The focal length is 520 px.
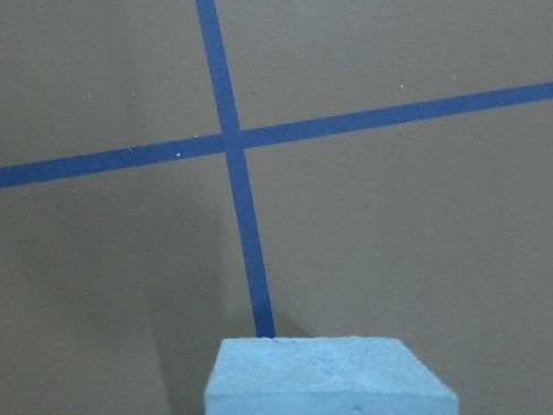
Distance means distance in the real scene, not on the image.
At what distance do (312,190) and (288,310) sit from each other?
65mm

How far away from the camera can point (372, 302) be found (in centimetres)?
28.6

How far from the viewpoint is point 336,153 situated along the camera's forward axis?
0.282 m

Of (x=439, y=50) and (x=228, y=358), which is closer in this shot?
(x=228, y=358)

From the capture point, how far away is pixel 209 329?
271 mm

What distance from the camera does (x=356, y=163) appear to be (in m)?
0.284

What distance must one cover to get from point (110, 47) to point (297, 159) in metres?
0.112

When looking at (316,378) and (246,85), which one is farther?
(246,85)

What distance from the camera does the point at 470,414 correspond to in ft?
0.969

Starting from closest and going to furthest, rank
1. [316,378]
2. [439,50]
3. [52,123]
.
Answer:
[316,378], [52,123], [439,50]

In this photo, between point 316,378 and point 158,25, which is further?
point 158,25

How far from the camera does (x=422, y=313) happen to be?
0.291 metres

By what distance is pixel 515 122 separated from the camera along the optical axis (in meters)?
0.300

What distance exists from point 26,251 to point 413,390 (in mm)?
193

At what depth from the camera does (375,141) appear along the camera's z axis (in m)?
0.286

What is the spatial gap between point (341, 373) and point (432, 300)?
0.449ft

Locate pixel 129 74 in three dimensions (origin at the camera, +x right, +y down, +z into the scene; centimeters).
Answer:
(-7.5, -6.8, 26.4)

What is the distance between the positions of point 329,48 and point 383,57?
31mm

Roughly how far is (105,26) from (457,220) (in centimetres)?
21.6

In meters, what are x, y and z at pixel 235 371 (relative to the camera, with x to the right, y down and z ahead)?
(-0.013, 0.053, 0.170)

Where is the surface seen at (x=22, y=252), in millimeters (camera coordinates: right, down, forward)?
(-124, 22, 255)

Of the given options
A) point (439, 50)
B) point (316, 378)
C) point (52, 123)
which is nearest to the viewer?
point (316, 378)

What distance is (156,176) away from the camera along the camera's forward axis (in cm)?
26.6
